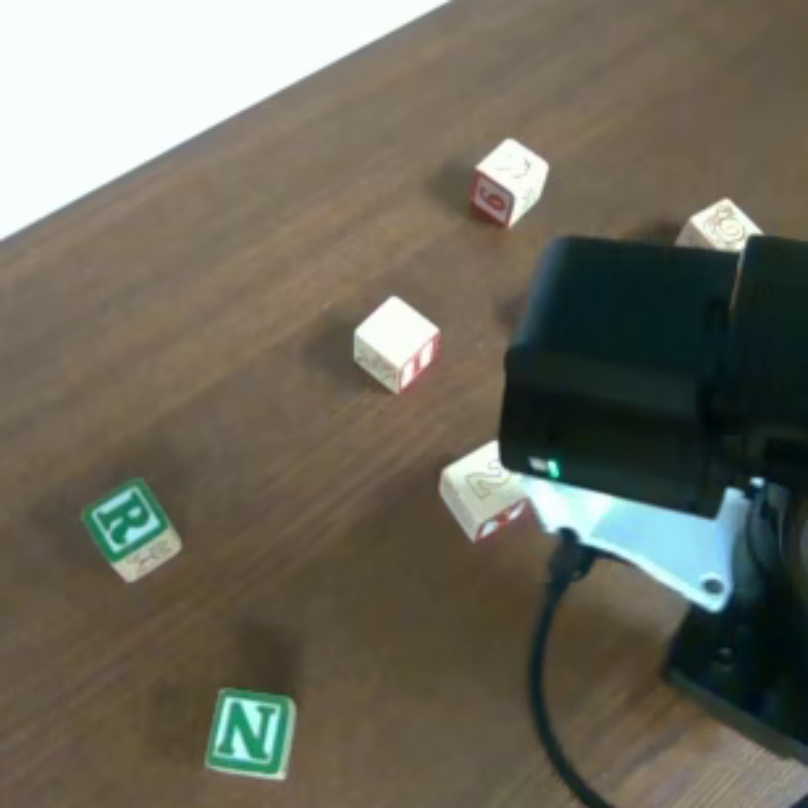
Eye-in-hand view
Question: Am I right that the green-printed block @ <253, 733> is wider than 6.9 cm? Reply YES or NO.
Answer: NO

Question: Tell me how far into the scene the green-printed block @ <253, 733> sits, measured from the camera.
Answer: 33.5 cm

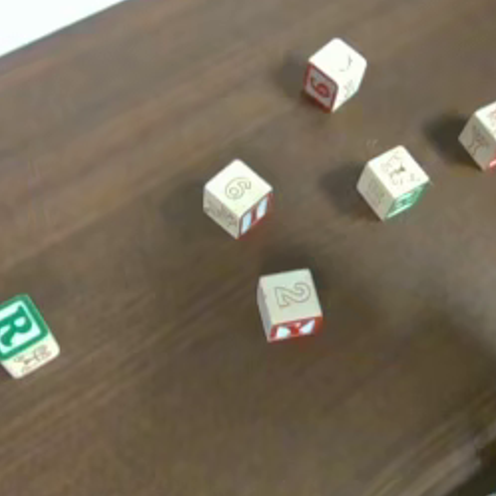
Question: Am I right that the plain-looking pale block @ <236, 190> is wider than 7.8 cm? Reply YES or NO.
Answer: NO

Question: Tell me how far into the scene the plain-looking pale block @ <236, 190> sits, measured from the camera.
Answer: 39.7 cm

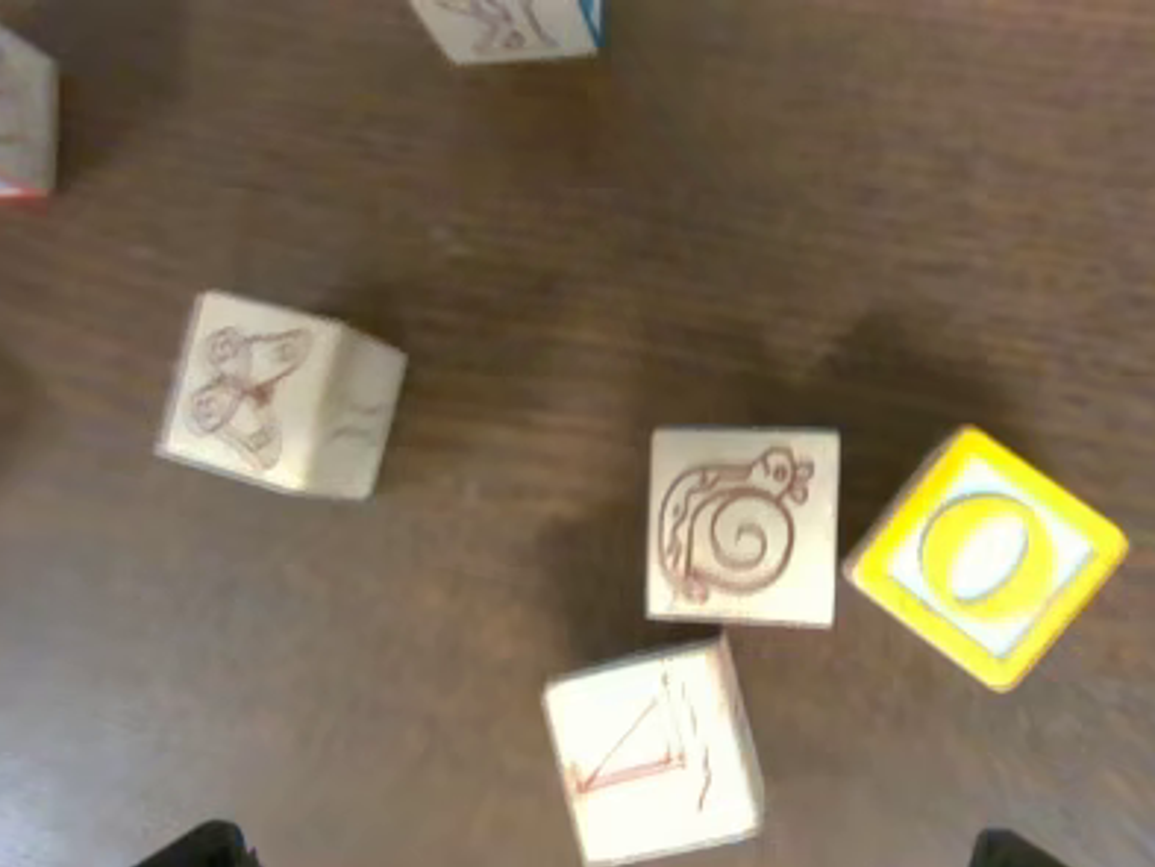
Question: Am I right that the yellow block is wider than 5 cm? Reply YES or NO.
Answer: NO

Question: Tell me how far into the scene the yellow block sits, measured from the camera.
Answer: 14.8 cm

